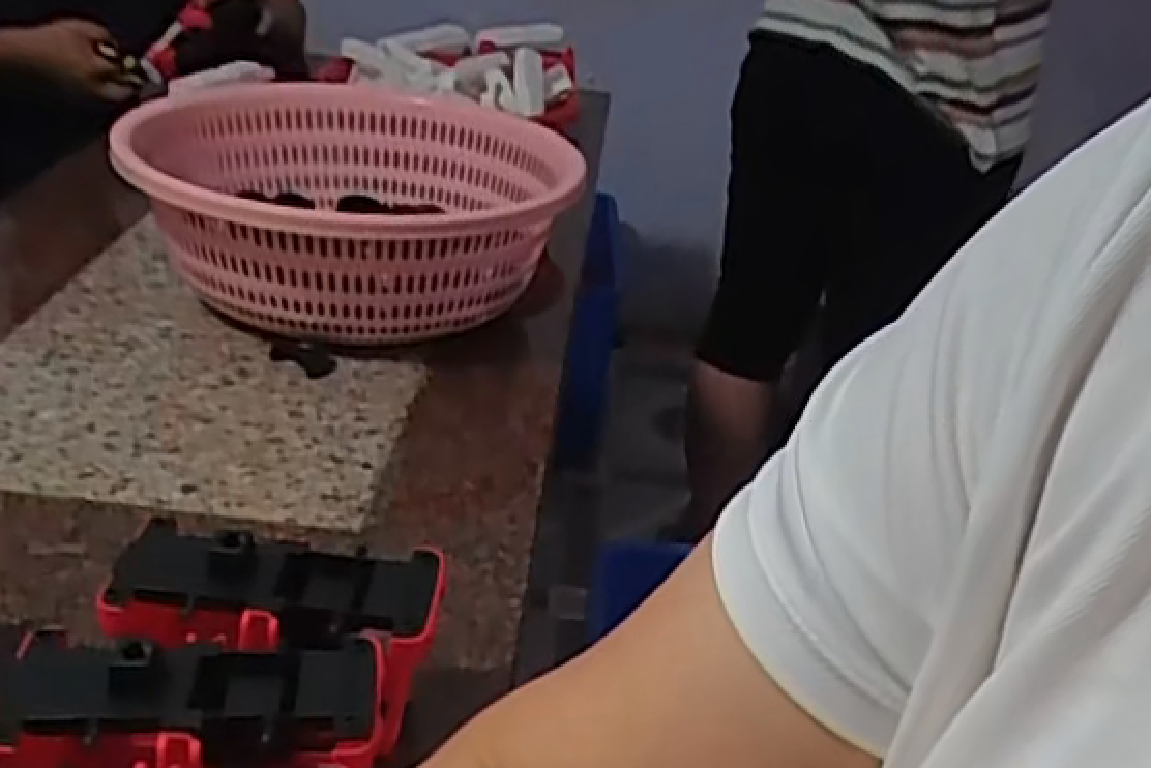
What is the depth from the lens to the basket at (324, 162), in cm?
101.4
